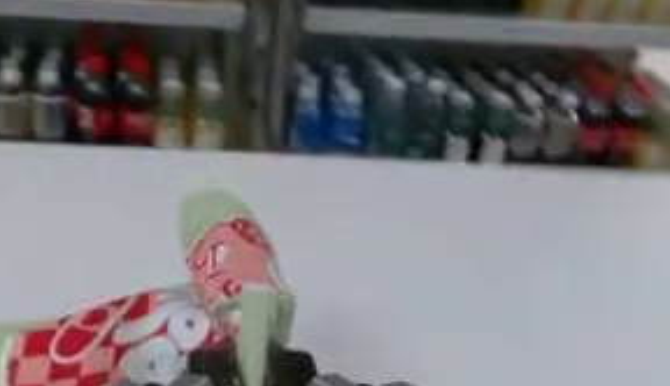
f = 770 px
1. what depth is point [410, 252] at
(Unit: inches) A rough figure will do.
20 inches
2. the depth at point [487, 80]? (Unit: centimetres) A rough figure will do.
163 centimetres
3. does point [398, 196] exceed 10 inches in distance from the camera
Yes
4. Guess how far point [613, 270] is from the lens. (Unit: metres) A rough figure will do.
0.52 metres
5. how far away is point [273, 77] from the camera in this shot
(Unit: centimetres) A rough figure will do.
130 centimetres
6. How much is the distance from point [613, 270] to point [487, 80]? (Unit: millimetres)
1149 millimetres
